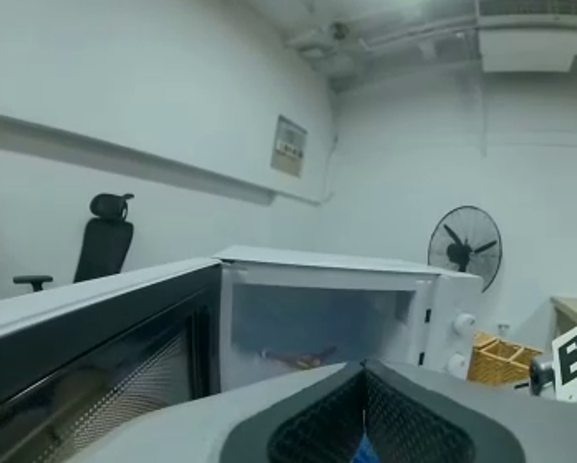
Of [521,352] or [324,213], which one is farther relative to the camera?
[324,213]

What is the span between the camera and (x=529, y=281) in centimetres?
147.2

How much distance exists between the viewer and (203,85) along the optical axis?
1888mm

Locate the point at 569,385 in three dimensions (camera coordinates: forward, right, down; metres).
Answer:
(0.078, 0.169, 0.101)

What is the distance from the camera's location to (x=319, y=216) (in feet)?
10.107

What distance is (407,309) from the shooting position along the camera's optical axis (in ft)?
1.239

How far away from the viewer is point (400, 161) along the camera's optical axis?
242.1 centimetres

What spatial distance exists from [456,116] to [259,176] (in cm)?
207.2

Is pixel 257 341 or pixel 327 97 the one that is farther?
pixel 327 97

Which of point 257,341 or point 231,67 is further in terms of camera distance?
point 231,67

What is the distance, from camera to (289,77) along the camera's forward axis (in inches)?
98.60

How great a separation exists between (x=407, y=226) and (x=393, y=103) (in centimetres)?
145.9

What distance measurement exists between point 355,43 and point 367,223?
194.2 centimetres

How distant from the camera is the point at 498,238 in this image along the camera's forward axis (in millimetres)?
1589

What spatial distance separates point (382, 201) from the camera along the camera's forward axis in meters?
2.521

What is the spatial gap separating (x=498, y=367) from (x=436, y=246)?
4.962 ft

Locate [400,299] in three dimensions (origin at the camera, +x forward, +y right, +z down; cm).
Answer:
(40.4, 19.5, 12.3)

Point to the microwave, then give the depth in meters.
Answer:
(332, 311), 0.562 meters
